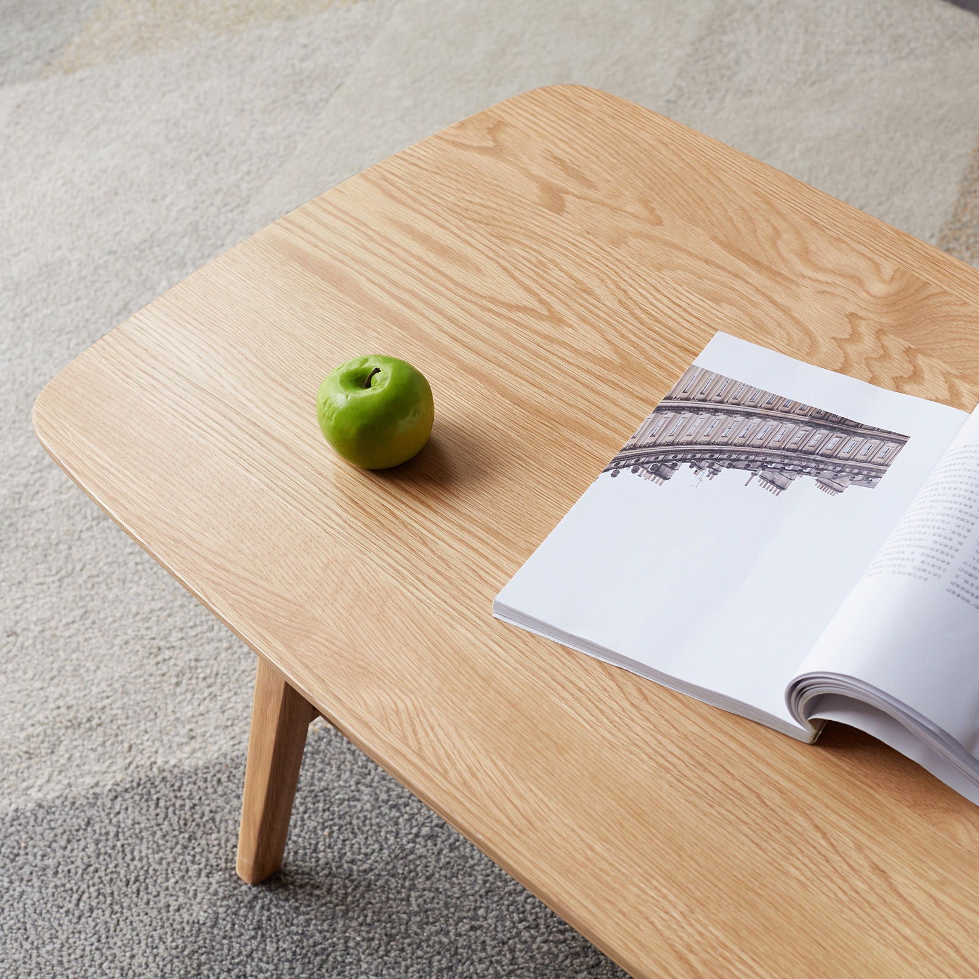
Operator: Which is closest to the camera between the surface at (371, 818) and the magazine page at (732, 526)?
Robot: the magazine page at (732, 526)
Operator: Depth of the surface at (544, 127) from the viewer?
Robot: 126.1 cm, roughly.
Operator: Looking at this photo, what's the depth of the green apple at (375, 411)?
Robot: 97.8 cm from the camera.
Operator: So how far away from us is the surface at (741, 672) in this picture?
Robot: About 91.3 cm.
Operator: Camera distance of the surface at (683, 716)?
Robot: Looks like 91.0 cm.
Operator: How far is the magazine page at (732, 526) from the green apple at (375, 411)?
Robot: Around 23.6 cm, point to point.
